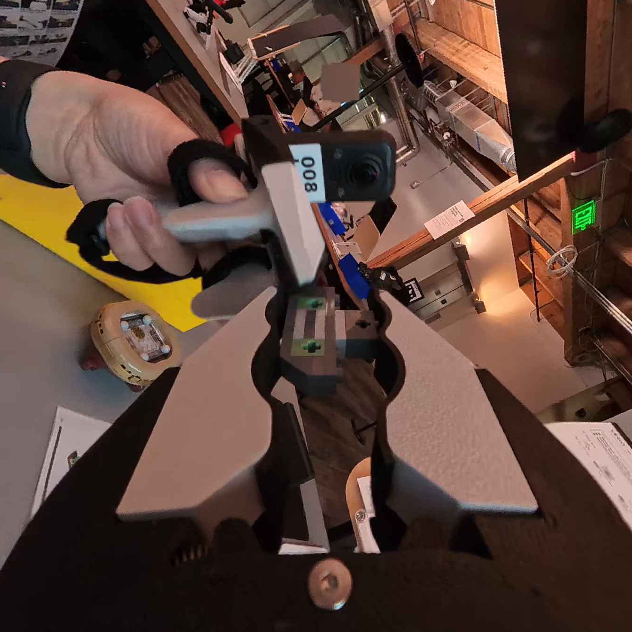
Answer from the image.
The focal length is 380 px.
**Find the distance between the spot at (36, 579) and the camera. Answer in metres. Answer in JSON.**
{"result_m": 0.056}

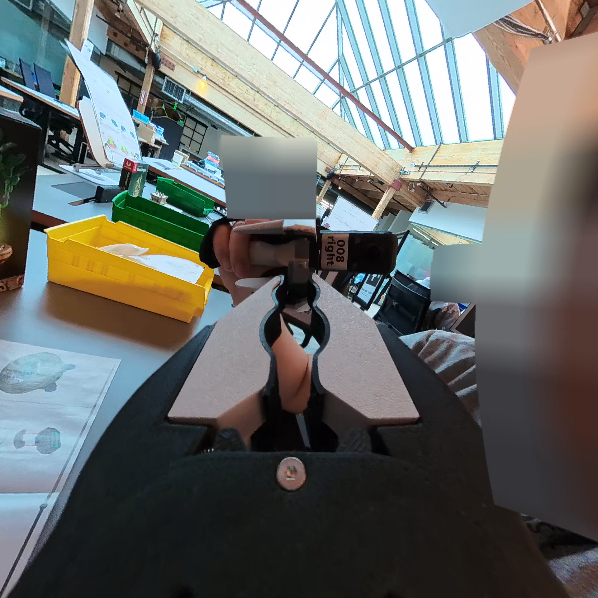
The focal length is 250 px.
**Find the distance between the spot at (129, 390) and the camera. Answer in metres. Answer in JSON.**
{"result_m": 0.363}

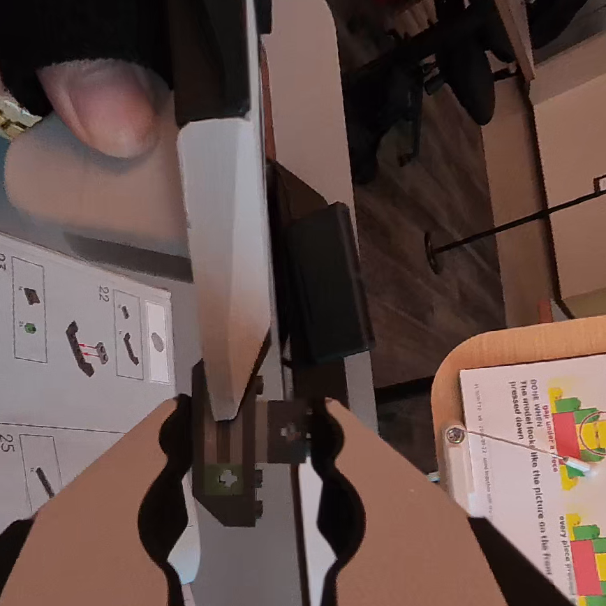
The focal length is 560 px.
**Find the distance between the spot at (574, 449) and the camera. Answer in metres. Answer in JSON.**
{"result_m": 0.380}

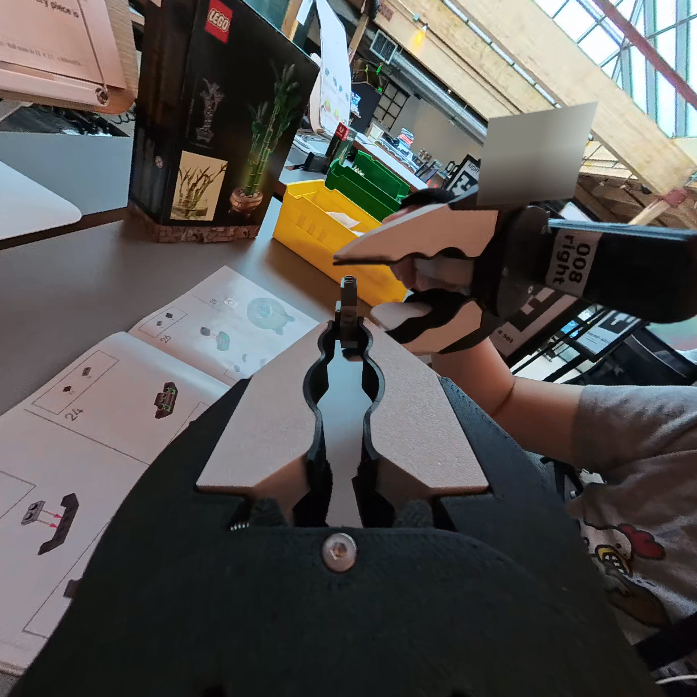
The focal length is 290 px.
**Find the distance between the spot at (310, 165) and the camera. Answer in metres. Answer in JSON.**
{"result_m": 1.017}

